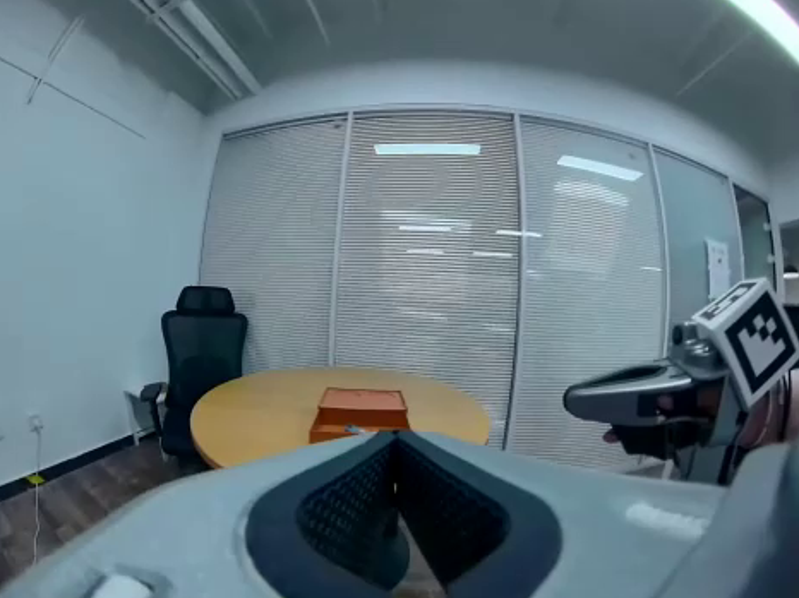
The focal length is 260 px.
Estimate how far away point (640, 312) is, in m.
1.351
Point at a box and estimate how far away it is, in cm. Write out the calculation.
Location: (360, 410)
Endpoints: (316, 416), (404, 405)
Size in the image = √((404 - 316)² + (416 - 405)²) = 89 px
Actual size ≈ 25.1 cm
Depth = focal length × actual size / size in the image = 260 × 25.1 / 89 = 73.3 cm
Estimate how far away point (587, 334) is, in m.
1.392
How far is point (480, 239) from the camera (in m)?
1.458
